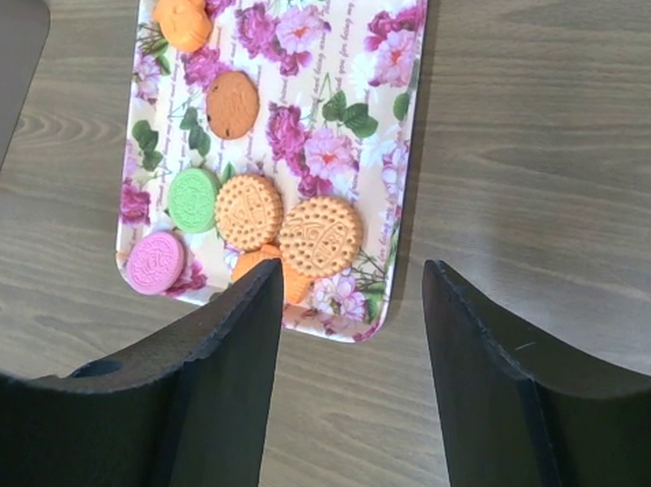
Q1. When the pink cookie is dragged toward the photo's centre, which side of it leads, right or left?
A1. right

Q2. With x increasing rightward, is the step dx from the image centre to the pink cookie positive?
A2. no

